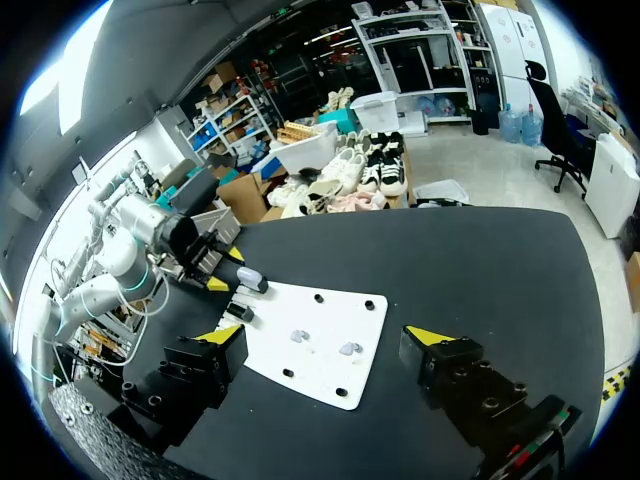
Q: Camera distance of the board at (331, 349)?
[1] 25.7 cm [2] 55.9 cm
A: 1
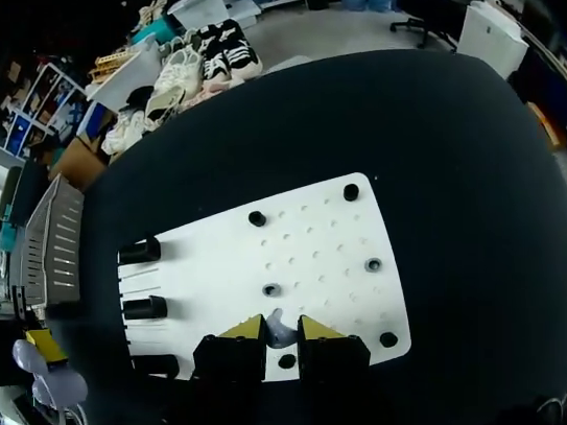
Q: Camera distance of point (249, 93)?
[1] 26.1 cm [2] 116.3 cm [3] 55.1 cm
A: 1
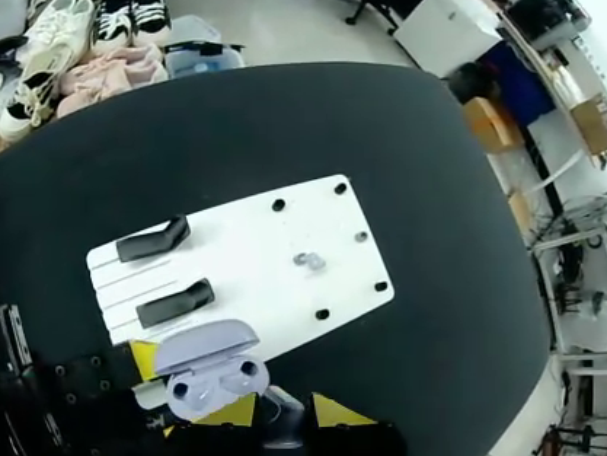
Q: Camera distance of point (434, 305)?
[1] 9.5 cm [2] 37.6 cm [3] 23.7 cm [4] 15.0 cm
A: 2
